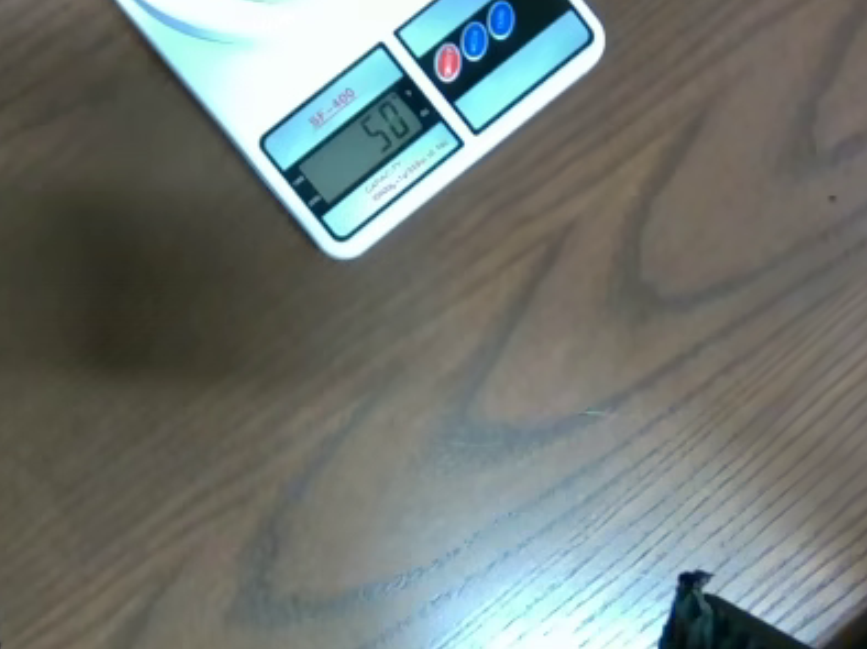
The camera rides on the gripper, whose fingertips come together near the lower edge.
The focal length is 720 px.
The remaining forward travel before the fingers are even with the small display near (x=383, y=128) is 24.3 centimetres.
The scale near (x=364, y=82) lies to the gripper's right.
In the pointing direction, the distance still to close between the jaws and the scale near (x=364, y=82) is 25.1 centimetres.
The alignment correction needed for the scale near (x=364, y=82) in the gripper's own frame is 1.5 centimetres right and 5.3 centimetres up.
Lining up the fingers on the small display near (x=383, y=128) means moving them 2.3 centimetres right and 3.6 centimetres up.
